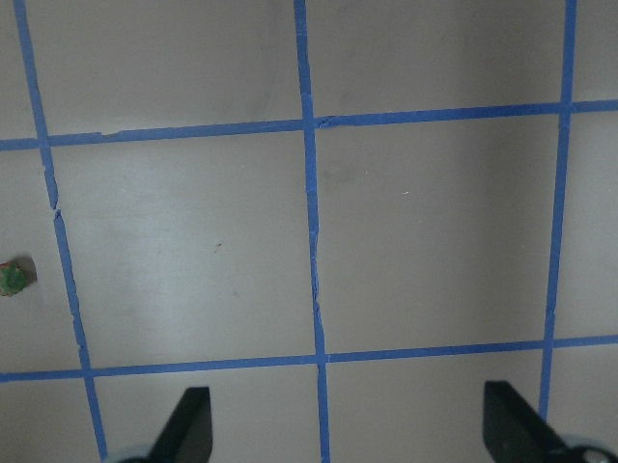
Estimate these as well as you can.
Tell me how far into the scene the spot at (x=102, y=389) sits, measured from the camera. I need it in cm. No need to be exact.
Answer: Roughly 47 cm.
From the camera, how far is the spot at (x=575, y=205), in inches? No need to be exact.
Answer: Roughly 17 in.
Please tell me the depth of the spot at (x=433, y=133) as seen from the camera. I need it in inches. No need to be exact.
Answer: Roughly 16 in.
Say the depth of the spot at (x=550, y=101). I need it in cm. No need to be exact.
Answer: Roughly 41 cm.
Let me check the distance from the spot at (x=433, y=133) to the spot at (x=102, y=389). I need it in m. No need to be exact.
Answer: Roughly 0.43 m.
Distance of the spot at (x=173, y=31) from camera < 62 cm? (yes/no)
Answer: Yes.
